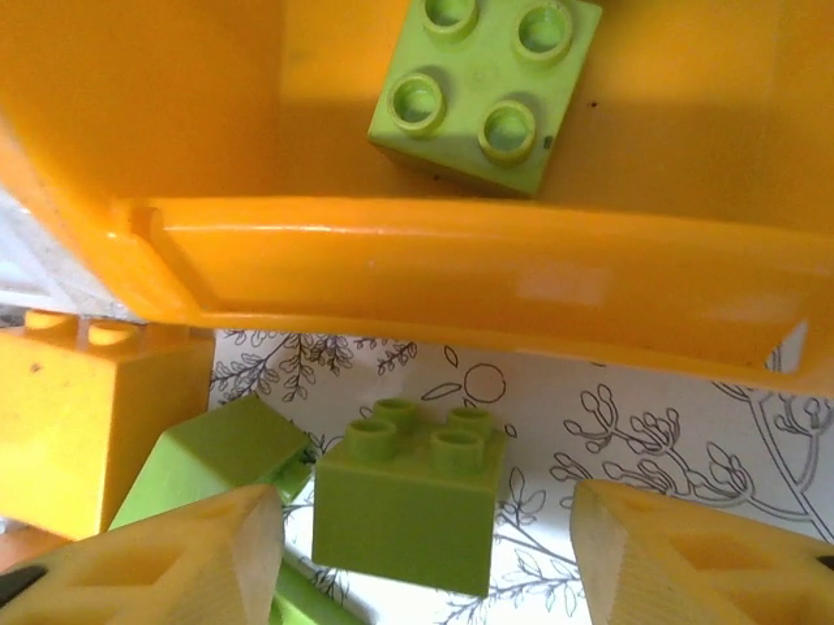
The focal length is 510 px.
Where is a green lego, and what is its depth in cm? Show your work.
Position in the image: (482, 78)
Endpoints: (397, 47), (567, 106)
Size in pixels = √((567 - 397)² + (106 - 47)²) = 180 px
Actual size ≈ 3.1 cm
Distance from the camera = focal length × actual size / size in pixels = 510 × 3.1 / 180 = 8.8 cm
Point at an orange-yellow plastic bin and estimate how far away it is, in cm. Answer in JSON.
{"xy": [186, 143], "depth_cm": 8.3}
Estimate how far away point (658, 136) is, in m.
0.098
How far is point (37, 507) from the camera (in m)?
0.102
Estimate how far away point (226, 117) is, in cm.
9.2
